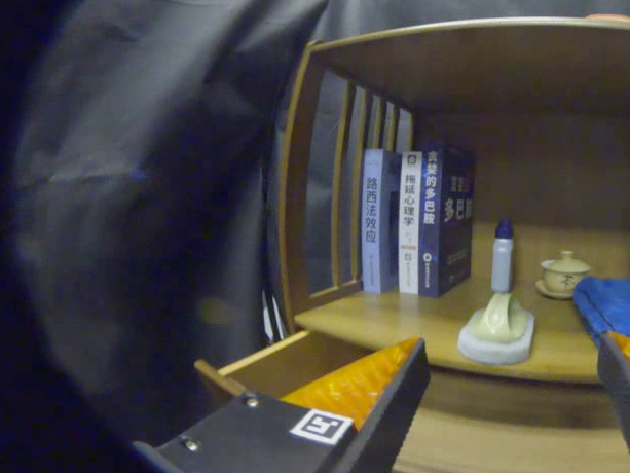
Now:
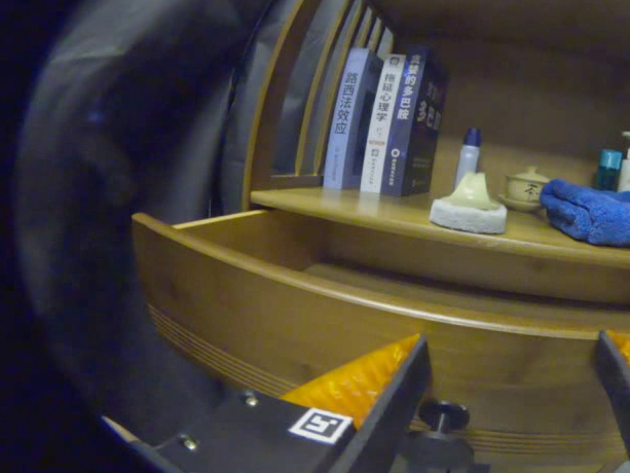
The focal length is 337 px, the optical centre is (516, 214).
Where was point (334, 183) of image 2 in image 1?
[374, 288]
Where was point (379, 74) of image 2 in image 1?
[399, 175]
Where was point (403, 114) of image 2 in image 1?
[429, 218]
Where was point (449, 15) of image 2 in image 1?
[461, 94]
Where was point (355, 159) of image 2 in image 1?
[390, 262]
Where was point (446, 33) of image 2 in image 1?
[466, 109]
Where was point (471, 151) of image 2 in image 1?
[504, 245]
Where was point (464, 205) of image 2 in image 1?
[487, 340]
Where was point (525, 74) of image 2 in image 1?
[554, 144]
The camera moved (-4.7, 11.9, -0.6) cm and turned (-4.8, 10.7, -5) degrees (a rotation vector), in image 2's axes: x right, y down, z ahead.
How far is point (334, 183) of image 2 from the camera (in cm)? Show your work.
In image 1: (374, 288)
Lens distortion: too large to triangulate
Depth ~ 44.3 cm
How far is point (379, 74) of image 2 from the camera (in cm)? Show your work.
In image 1: (399, 175)
Lens distortion: too large to triangulate
Depth ~ 47.2 cm
